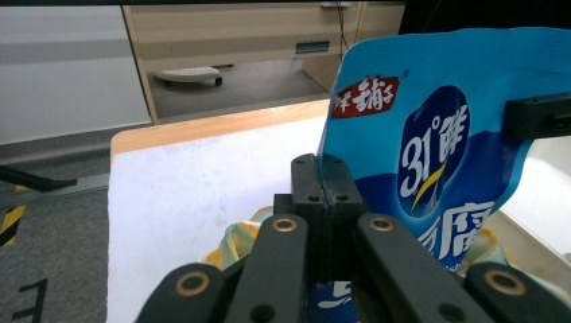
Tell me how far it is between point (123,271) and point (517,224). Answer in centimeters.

38.3 centimeters

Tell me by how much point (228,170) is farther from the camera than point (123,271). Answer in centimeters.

13.0 centimeters

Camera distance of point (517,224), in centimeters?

26.8 centimeters

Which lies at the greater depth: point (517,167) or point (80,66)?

point (80,66)

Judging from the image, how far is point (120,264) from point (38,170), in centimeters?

132.0 centimeters

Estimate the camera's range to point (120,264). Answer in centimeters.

29.7 centimeters

